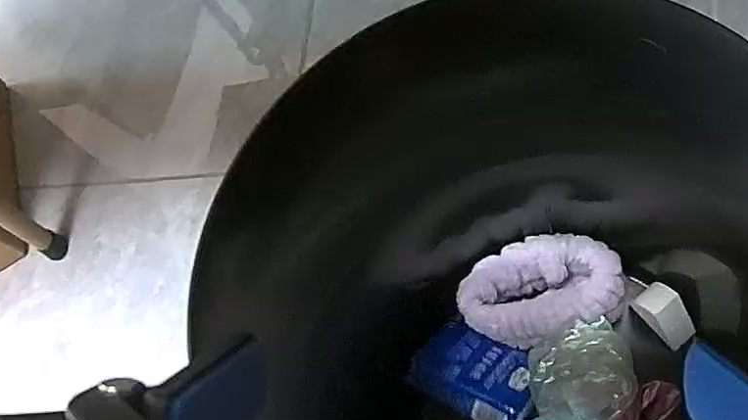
The black trash bin at pixel <533, 105> is offset from the lilac scrunchie at pixel <540, 286>, in the camera's directions, by 14 mm left, 98 mm up and 129 mm back.
Shifting the blue carton at pixel <472, 373> onto where the black trash bin at pixel <533, 105> is means going, along the camera's axes, 28 mm right, 150 mm up and 118 mm back.
